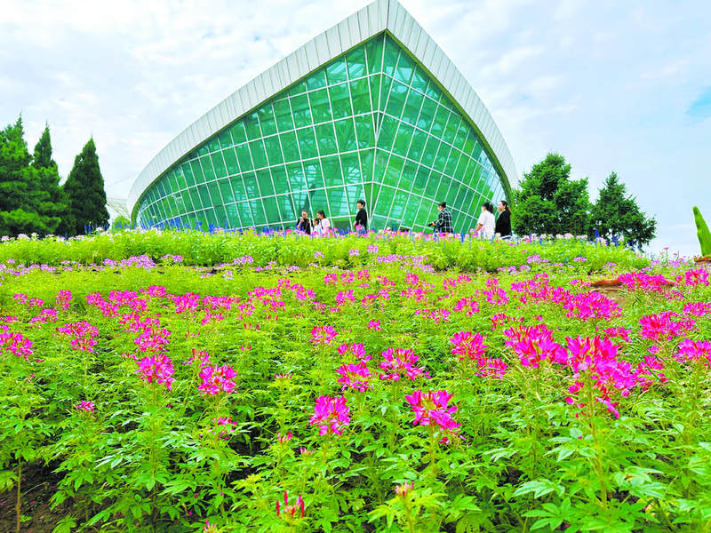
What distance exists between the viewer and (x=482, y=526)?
6.21 ft

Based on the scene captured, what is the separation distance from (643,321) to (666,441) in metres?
0.73

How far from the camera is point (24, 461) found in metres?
2.65

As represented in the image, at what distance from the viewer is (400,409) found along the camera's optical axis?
7.18 ft

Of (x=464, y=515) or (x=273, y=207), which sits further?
(x=273, y=207)

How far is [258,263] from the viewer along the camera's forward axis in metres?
8.88

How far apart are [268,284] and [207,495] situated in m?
3.13

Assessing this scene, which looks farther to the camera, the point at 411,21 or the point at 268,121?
the point at 268,121

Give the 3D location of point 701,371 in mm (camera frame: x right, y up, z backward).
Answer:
(1522, -463, -1741)

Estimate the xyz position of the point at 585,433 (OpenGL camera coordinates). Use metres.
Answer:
(0.84, -0.62, -1.46)

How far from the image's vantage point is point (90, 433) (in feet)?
7.25

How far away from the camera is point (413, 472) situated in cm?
156

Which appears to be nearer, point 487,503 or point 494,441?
point 487,503

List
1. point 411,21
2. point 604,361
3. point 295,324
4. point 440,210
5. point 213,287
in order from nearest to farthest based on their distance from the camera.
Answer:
1. point 604,361
2. point 295,324
3. point 213,287
4. point 440,210
5. point 411,21

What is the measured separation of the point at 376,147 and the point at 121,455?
61.3 ft

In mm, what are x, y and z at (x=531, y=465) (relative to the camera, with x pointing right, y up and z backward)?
(758, -853, -1702)

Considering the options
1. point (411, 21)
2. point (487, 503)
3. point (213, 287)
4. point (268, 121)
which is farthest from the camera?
point (268, 121)

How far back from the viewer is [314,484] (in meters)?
1.59

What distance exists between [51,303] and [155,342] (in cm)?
334

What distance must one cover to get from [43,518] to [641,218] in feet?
135

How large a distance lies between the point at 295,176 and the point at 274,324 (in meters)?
19.8

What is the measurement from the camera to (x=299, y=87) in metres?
21.6

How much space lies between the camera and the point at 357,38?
1888 centimetres
